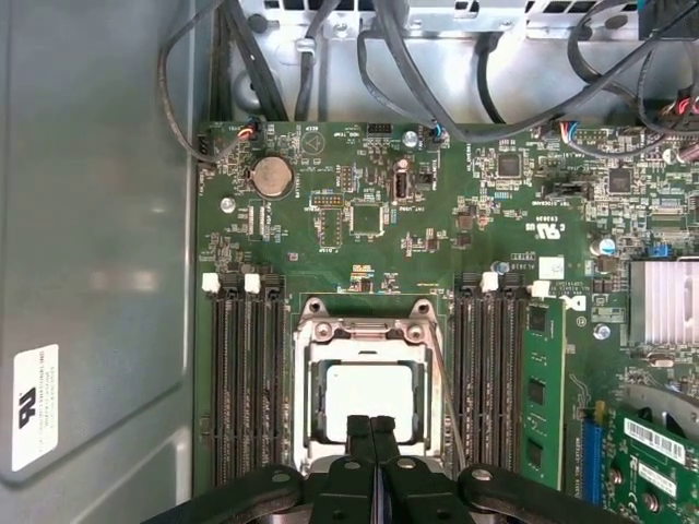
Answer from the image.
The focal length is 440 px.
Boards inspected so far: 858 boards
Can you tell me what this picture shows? A black gripper reaches in from the bottom over a computer motherboard in a metal case, with a processor in its socket, memory slots on both sides and cables along the top.
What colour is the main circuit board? The main circuit board is green.
Find out if the green memory module at pixel (541,382) is farther than 86mm from the camera yes
Range to the point at (319,292)? I need it in mm. Leave out the unit. 225
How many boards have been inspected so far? So far, 858 boards have been inspected.
Between the green memory module at pixel (541,382) and the point at (255,158), how far is it? I need it in mm. Leave out the unit. 179
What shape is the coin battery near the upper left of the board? The battery is round, like a flat disc.
